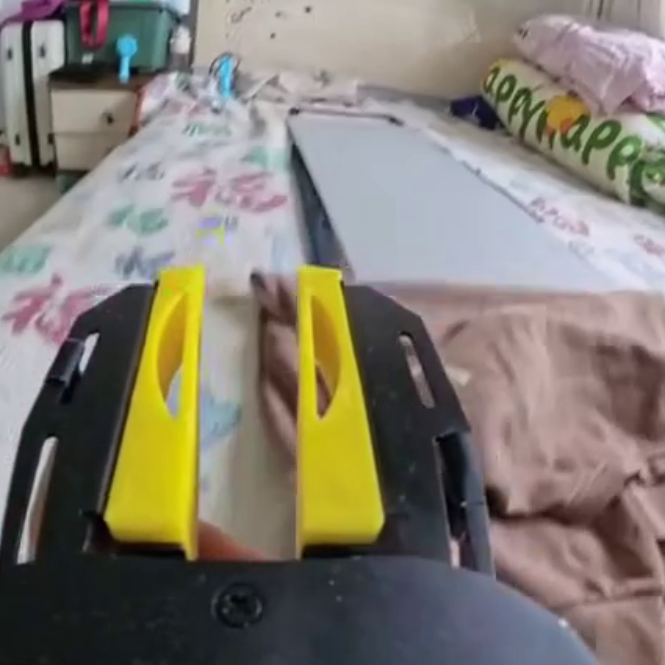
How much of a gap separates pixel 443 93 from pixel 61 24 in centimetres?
235.1

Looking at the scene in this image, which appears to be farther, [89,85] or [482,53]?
[482,53]

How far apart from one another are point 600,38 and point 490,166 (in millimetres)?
938

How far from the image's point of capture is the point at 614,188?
1.511 m

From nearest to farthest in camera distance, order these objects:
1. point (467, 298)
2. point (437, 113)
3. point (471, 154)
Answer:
point (467, 298) < point (471, 154) < point (437, 113)

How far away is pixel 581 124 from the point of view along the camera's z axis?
5.194ft

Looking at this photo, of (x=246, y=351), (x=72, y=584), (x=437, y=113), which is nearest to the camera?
(x=72, y=584)

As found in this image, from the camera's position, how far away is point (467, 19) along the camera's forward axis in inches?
89.75

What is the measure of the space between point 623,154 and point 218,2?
7.392 ft

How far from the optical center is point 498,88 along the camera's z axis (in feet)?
6.912

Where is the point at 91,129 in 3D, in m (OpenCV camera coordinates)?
(-1.206, -1.014, 1.834)

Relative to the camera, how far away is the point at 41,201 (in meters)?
1.896

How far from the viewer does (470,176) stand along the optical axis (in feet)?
3.969

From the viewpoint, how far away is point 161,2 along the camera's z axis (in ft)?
5.832

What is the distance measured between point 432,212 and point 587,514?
69.7cm

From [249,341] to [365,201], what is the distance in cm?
51.5

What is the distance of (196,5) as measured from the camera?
6.592ft

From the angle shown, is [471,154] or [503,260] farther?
[471,154]

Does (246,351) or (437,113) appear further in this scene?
(437,113)

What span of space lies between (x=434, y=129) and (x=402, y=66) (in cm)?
87.6

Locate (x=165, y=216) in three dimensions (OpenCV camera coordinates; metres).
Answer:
(-0.313, -0.215, 0.764)

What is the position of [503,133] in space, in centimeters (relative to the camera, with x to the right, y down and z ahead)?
(97.2, -104.0, 218.2)

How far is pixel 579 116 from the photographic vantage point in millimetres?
1599
